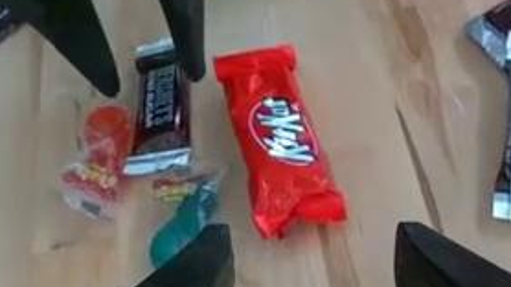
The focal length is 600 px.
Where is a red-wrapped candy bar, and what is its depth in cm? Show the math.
Pixel: (295, 192)
Edge pixels: (241, 149), (314, 130)
Size in the image = sqrt((314 - 241)**2 + (149 - 130)**2) = 75 px
True size ~ 3.1 cm
Distance from the camera = focal length * true size / size in the image = 600 * 3.1 / 75 = 24.8 cm
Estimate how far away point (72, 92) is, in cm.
31.0
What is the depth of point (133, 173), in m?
0.271
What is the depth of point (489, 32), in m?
0.253
